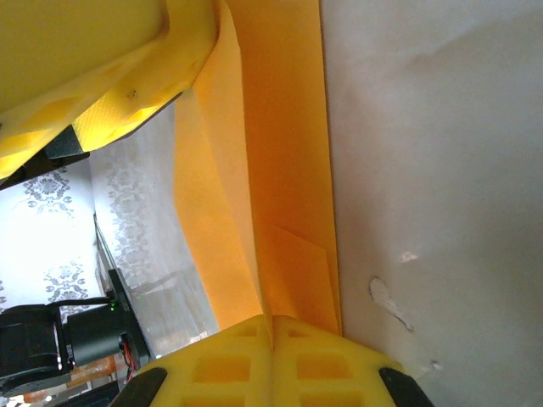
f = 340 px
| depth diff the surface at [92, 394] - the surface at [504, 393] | 65.0 centimetres |
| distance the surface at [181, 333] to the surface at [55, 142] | 14.7 centimetres |
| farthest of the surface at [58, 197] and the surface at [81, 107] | The surface at [58, 197] |
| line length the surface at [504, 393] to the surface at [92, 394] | 85.6 centimetres |
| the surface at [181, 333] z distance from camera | 21.4 centimetres |
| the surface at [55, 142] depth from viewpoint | 10.9 centimetres |
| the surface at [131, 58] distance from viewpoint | 6.3 centimetres |
